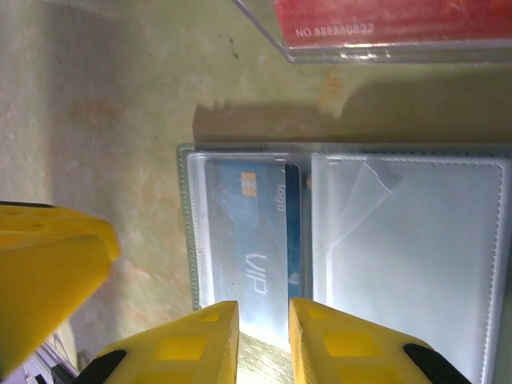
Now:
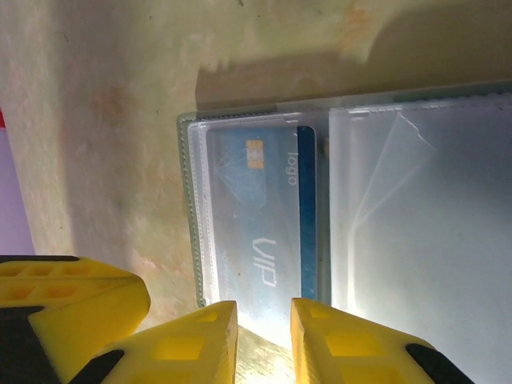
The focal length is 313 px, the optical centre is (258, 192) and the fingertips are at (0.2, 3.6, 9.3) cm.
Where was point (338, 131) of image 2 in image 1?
[318, 172]
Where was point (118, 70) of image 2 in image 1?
[114, 96]
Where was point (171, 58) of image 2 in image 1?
[170, 93]
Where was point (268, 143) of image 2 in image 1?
[260, 176]
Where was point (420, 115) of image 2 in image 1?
[380, 166]
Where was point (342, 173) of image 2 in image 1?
[321, 204]
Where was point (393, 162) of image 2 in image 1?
[361, 199]
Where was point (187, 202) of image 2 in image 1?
[185, 220]
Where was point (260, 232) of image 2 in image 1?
[252, 248]
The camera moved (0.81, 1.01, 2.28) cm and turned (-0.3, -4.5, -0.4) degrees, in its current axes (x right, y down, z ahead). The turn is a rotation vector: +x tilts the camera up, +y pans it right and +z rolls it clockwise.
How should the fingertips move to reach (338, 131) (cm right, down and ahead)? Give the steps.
Same point in image 1: (318, 172)
Lens distortion: small
Without the rotation = (318, 172) rotated by (0.3, 4.5, 0.4) degrees = (344, 170)
Parallax in y = 170 − 131 = 39 px
Pixels from centre = 170 − 192 = -22 px
Depth = (focal length × move down − pixels from centre × move ahead) / parallax = (313 × 1.01 − (-22) × 2.28) / 39 = (316.13 − (-50.16)) / 39 = 366.29 / 39 = 9.4 cm
Right of the camera = (x − centre x) × depth / focal length = (338 − 258) × 9.4 / 313 = 2.4 cm
Down from the camera = (y − centre y) × depth / focal length = (131 − 192) × 9.4 / 313 = -1.8 cm
Offset = (right, down, depth) − fingertips = (2.4, -1.8, 9.4) − (0.2, 3.6, 9.3) = (2.2, -5.4, 0.1) cm
Would closing now pinch that exact spot? no
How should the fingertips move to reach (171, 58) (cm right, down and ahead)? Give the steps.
Same point in image 1: (170, 93)
Lens distortion: small
Without the rotation = (170, 93) rotated by (0.3, 4.5, 0.4) degrees = (197, 93)
Parallax in y = 93 − 58 = 35 px
Pixels from centre = 93 − 192 = -99 px
Depth = (focal length × move down − pixels from centre × move ahead) / parallax = (313 × 1.01 − (-99) × 2.28) / 35 = (316.13 − (-225.72)) / 35 = 541.85 / 35 = 15.5 cm
Right of the camera = (x − centre x) × depth / focal length = (171 − 258) × 15.5 / 313 = -4.3 cm
Down from the camera = (y − centre y) × depth / focal length = (58 − 192) × 15.5 / 313 = -6.6 cm
Offset = (right, down, depth) − fingertips = (-4.3, -6.6, 15.5) − (0.2, 3.6, 9.3) = (-4.5, -10.2, 6.2) cm
Would closing now pinch that exact spot? no
